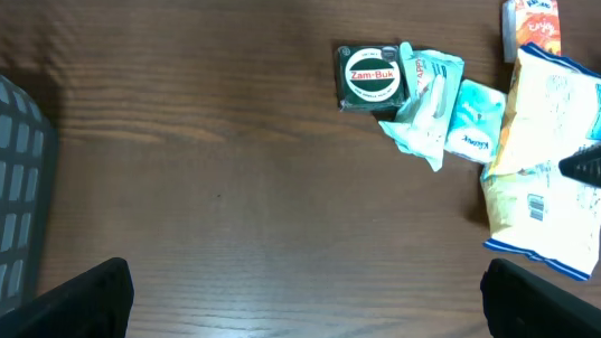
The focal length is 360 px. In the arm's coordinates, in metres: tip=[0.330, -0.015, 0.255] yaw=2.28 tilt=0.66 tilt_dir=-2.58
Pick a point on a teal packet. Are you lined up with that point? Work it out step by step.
Teal packet: pixel (416, 130)
Where the gripper would land if lowered straight down: (271, 238)
Error right in the picture ≈ 0.135 m
Error up in the picture ≈ 0.103 m
Picture right, in the arm's axes = (cos(yaw), sin(yaw)) = (cos(2.28), sin(2.28)) = (-0.651, 0.759)
Picture up, in the arm's axes = (-sin(yaw), cos(yaw)) = (-0.759, -0.651)
Move = error right × picture right + error up × picture up = 0.135 × (-0.651, 0.759) + 0.103 × (-0.759, -0.651) = (-0.166, 0.035) m
Target = tip + move = (0.330, -0.015) + (-0.166, 0.035) = (0.164, 0.020) m
Distance to move = √((-0.166)² + 0.035²) = 0.170 m
Lined up (within 0.02 m)? 0.170 ≥ 0.02, so no
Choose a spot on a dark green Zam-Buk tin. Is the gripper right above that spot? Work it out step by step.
Dark green Zam-Buk tin: pixel (372, 87)
Where the gripper would land if lowered straight down: (271, 238)
Error right in the picture ≈ 0.094 m
Error up in the picture ≈ 0.147 m
Picture right, in the arm's axes = (cos(yaw), sin(yaw)) = (cos(2.28), sin(2.28)) = (-0.651, 0.759)
Picture up, in the arm's axes = (-sin(yaw), cos(yaw)) = (-0.759, -0.651)
Move = error right × picture right + error up × picture up = 0.094 × (-0.651, 0.759) + 0.147 × (-0.759, -0.651) = (-0.173, -0.024) m
Target = tip + move = (0.330, -0.015) + (-0.173, -0.024) = (0.157, -0.039) m
Distance to move = √((-0.173)² + (-0.024)²) = 0.175 m
Lined up (within 0.02 m)? 0.175 ≥ 0.02, so no
